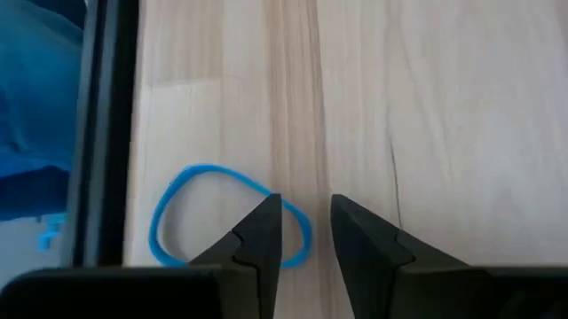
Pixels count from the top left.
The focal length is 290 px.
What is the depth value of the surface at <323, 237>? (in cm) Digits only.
11.6

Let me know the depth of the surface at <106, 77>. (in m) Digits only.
0.145

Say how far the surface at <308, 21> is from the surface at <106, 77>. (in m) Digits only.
0.105

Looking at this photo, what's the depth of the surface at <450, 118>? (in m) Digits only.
0.115

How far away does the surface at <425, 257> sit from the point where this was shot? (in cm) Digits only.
6.3

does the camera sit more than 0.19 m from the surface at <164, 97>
No

